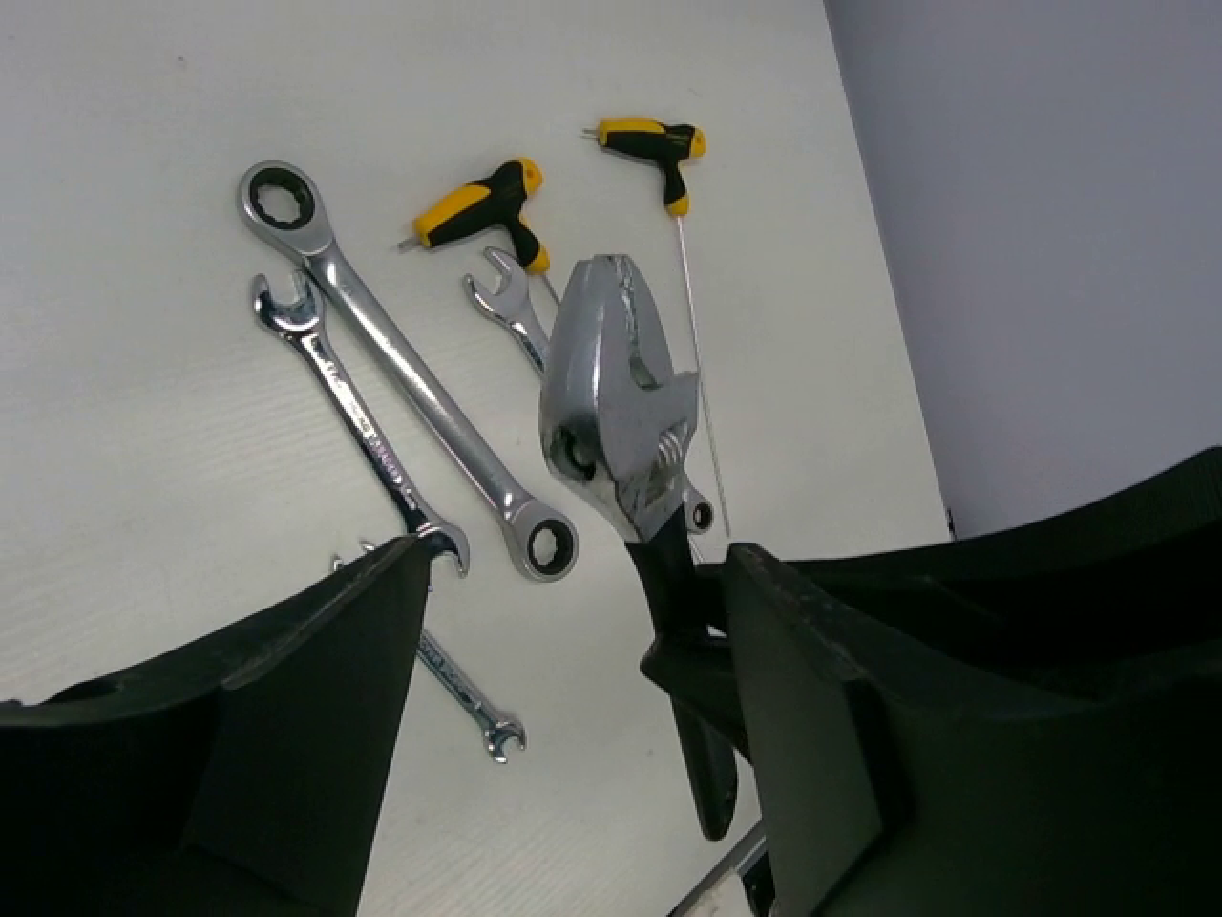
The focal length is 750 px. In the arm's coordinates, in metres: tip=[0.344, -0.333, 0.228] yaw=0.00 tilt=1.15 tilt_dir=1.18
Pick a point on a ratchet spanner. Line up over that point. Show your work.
Ratchet spanner: at (411, 365)
Going straight down, the gripper lands at: (269, 556)
Gap right in the picture ≈ 0.054 m
Gap up in the picture ≈ 0.087 m
Picture right, in the arm's axes = (cos(yaw), sin(yaw)) = (cos(0.00), sin(0.00)) = (1.000, 0.000)
Picture up, in the arm's axes = (-sin(yaw), cos(yaw)) = (0.000, 1.000)
Move = gap right × picture right + gap up × picture up = 0.054 × (1.000, 0.000) + 0.087 × (0.000, 1.000) = (0.054, 0.087) m
Goal = tip + move = (0.344, -0.333) + (0.054, 0.087) = (0.398, -0.246) m
Length of the move = √(0.054² + 0.087²) = 0.102 m
Lined up already (within 0.02 m)? 0.102 ≥ 0.02, so no
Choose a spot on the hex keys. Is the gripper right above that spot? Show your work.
Hex keys: at (480, 201)
Going straight down, the gripper lands at: (269, 556)
Gap right in the picture ≈ 0.078 m
Gap up in the picture ≈ 0.169 m
Picture right, in the arm's axes = (cos(yaw), sin(yaw)) = (cos(0.00), sin(0.00)) = (1.000, 0.000)
Picture up, in the arm's axes = (-sin(yaw), cos(yaw)) = (0.000, 1.000)
Move = gap right × picture right + gap up × picture up = 0.078 × (1.000, 0.000) + 0.169 × (0.000, 1.000) = (0.078, 0.169) m
Goal = tip + move = (0.344, -0.333) + (0.078, 0.169) = (0.422, -0.164) m
Length of the move = √(0.078² + 0.169²) = 0.186 m
Lined up (within 0.02 m)? 0.186 ≥ 0.02, so no
